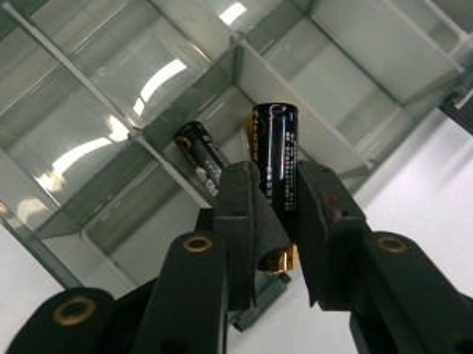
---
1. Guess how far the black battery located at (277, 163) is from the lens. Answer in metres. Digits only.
0.091
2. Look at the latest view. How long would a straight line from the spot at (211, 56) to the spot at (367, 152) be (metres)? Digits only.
0.084
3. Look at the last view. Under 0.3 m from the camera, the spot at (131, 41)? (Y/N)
Y
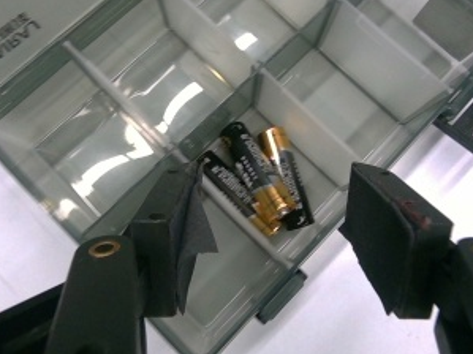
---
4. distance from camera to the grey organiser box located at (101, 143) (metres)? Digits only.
0.173
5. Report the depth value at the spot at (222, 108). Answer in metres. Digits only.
0.141
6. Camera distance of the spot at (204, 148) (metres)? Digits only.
0.166
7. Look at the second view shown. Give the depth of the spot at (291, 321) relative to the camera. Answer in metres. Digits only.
0.162
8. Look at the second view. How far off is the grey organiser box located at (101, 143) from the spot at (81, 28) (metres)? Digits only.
0.055
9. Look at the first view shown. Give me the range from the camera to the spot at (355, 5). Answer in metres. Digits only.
0.132
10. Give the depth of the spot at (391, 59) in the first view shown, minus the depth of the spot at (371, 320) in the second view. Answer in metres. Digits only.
-0.022
